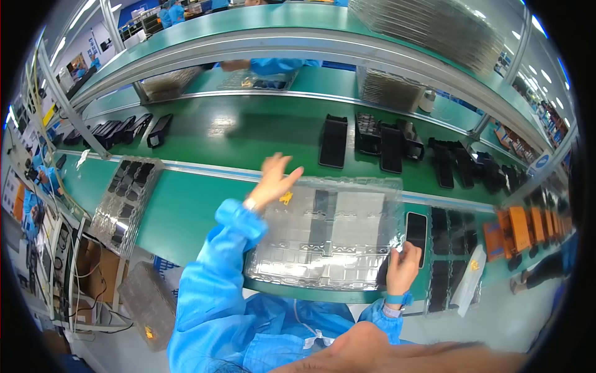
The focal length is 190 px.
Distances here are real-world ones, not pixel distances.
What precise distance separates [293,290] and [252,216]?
31.5 centimetres

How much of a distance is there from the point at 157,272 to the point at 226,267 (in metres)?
0.69

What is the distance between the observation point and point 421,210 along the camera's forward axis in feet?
1.61

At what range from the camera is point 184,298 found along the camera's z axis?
0.25 m

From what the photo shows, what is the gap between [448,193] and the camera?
20.13 inches

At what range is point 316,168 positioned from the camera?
58.7cm

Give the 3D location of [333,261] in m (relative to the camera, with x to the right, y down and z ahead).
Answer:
(0.094, 0.178, 0.407)

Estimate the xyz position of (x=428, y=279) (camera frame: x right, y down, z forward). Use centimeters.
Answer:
(38.0, 26.6, 38.4)

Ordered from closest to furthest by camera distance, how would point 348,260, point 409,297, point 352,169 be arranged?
point 409,297
point 348,260
point 352,169

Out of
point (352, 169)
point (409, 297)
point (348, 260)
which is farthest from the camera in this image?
point (352, 169)

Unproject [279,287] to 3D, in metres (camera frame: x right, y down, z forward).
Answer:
(-0.038, 0.313, 0.518)

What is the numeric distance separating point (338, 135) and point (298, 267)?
434 millimetres

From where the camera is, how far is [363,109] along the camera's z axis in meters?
0.75

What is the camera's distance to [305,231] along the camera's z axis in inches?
18.02

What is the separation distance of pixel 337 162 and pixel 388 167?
174 mm

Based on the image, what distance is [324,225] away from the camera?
18.51 inches

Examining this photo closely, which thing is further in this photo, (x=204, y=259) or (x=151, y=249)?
(x=151, y=249)

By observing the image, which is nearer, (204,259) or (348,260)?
(204,259)

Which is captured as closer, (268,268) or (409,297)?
(409,297)

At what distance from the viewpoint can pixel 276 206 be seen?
49.0 centimetres

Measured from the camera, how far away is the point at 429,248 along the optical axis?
427mm

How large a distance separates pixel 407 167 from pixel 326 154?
29.5 centimetres

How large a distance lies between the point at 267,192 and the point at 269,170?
66mm
